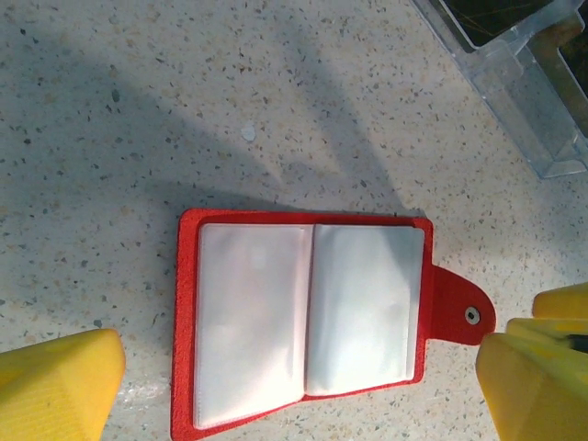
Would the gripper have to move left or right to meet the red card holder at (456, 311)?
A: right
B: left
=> A: right
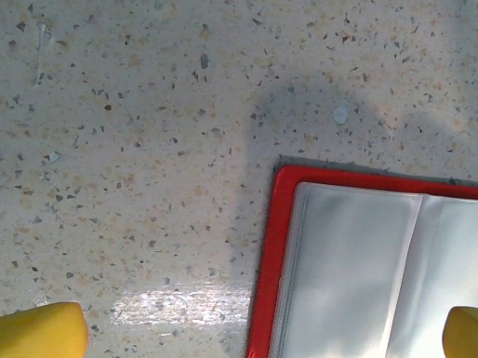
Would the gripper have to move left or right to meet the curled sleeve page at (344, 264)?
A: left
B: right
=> B: right
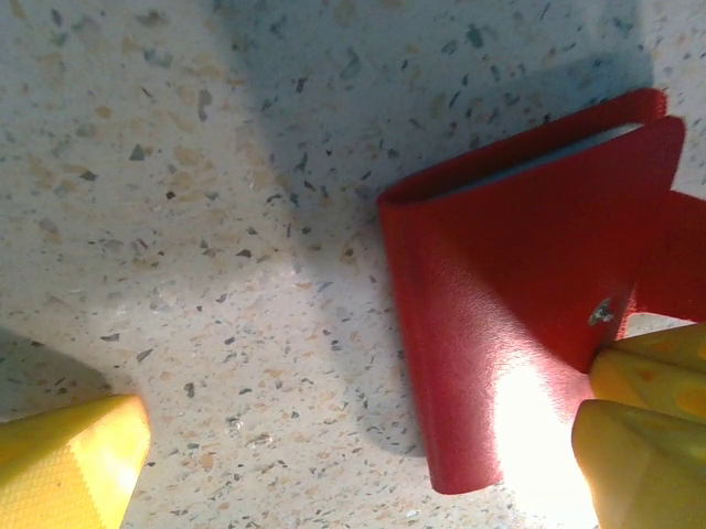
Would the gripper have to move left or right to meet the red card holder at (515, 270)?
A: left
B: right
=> B: right
